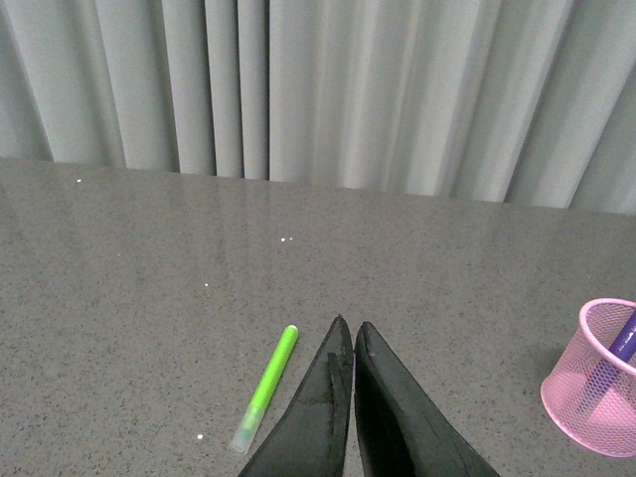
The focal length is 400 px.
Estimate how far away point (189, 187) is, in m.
0.69
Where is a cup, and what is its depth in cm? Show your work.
Position in the image: (596, 393)
Endpoints: (588, 302), (588, 448)
Span in the image = 448 − 302 = 146 px
Real span ≈ 12.0 cm
Depth = focal length × real span / span in the image = 400 × 12.0 / 146 = 32.9 cm
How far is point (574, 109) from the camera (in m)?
0.62
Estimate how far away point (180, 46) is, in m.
0.60
